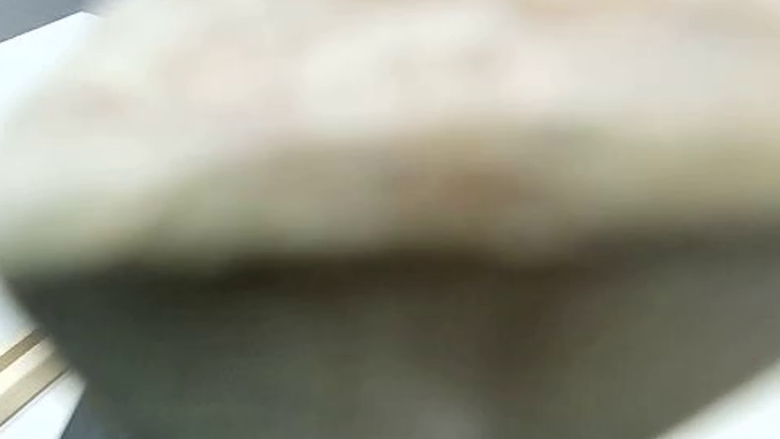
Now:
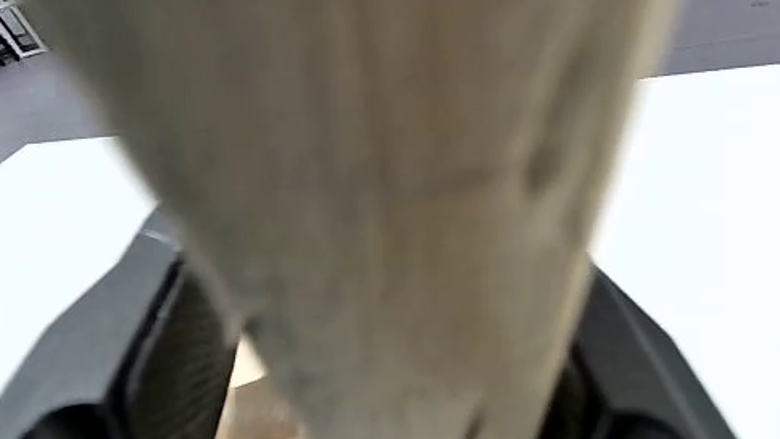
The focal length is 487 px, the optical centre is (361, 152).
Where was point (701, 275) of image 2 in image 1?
hidden
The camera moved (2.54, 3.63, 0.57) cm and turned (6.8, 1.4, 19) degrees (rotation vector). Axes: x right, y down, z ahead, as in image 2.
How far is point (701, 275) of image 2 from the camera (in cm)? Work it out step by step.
In image 1: hidden, so can't triangulate
Depth by eye ~ 22.1 cm
